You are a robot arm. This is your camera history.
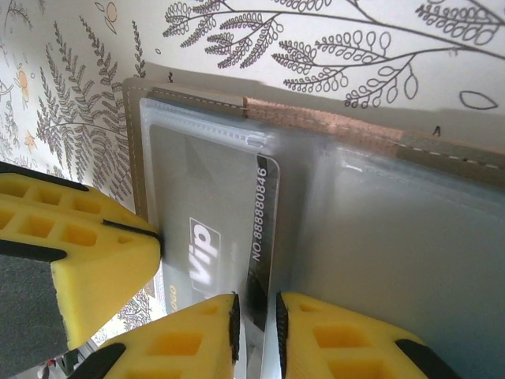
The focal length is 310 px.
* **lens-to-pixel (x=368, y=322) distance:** 7 cm
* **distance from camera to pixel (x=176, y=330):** 7 cm
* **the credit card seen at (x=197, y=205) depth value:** 10 cm
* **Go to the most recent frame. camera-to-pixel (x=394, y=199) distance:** 7 cm
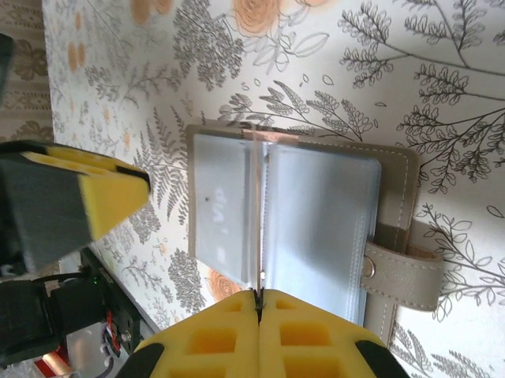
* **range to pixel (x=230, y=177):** 19 cm
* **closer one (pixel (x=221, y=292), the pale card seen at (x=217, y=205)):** the pale card seen at (x=217, y=205)
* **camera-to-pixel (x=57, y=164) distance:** 16 cm
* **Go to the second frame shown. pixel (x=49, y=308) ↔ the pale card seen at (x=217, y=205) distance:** 31 cm
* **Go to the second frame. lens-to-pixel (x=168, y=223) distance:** 28 cm
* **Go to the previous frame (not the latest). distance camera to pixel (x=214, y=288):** 11 cm
